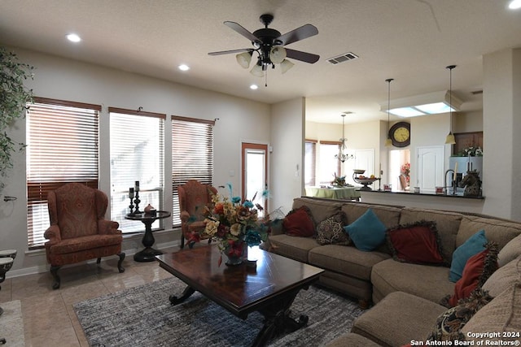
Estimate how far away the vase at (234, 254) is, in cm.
235.0
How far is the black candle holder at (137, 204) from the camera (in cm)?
434.8
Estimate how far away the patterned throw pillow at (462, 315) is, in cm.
104.0
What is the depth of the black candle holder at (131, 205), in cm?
435.2
